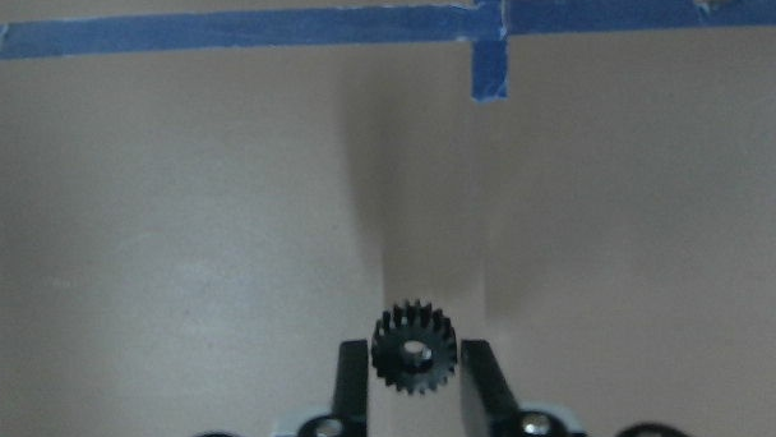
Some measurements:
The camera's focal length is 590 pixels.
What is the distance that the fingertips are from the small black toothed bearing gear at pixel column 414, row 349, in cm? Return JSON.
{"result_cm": 0.7}

